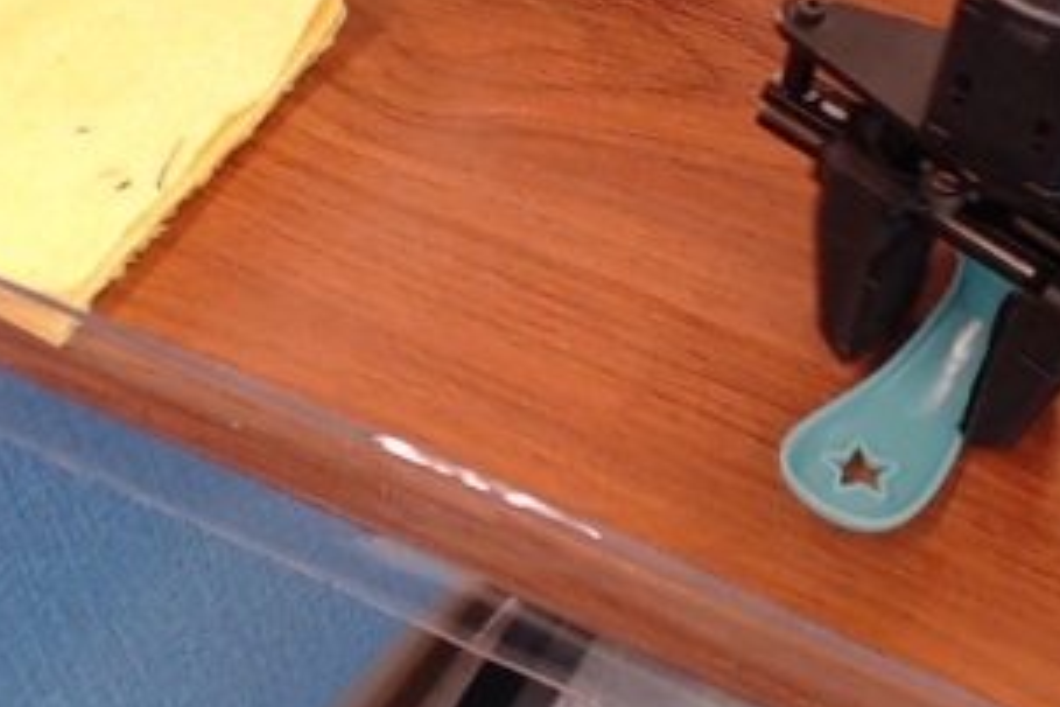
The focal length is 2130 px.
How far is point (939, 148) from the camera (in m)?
0.38
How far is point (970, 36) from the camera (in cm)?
35.9
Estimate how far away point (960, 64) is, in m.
0.36
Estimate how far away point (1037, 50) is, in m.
0.35
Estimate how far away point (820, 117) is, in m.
0.40
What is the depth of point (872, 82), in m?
0.38
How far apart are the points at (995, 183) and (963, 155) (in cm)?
0.8
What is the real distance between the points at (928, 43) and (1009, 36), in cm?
4.2
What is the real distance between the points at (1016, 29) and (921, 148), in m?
0.05
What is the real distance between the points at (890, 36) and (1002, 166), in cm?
3.8
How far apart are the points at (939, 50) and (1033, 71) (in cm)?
4.1
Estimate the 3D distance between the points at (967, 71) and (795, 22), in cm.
4.2
